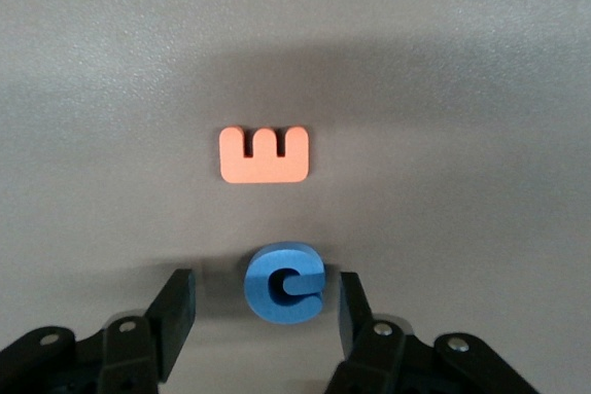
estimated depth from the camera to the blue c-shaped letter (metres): 0.16
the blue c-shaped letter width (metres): 0.03
